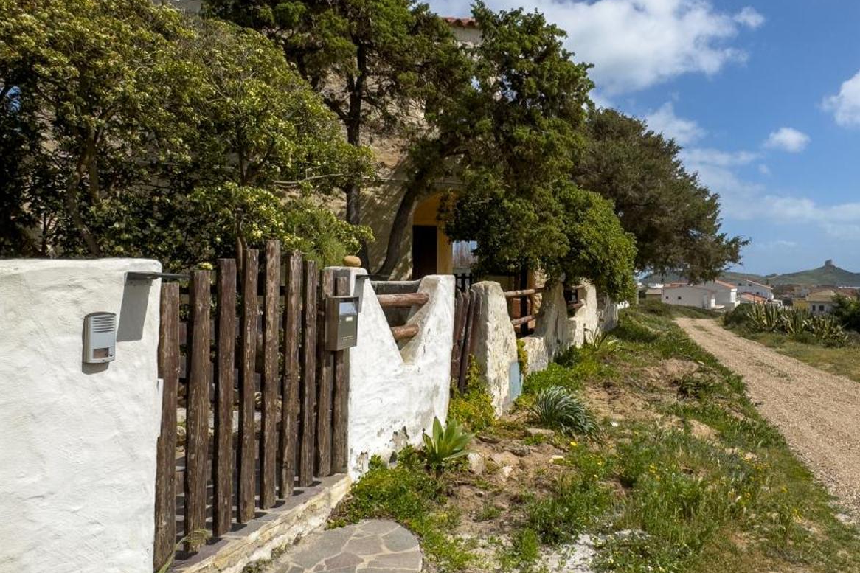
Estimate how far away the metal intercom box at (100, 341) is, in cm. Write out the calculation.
Opposite edges: (100, 311), (100, 364)
Actual size ~ 22.9 cm
Size in the image = 364 - 311 = 53 px
Focal length ~ 620 px
Depth = focal length * actual size / size in the image = 620 * 22.9 / 53 = 267.9 cm
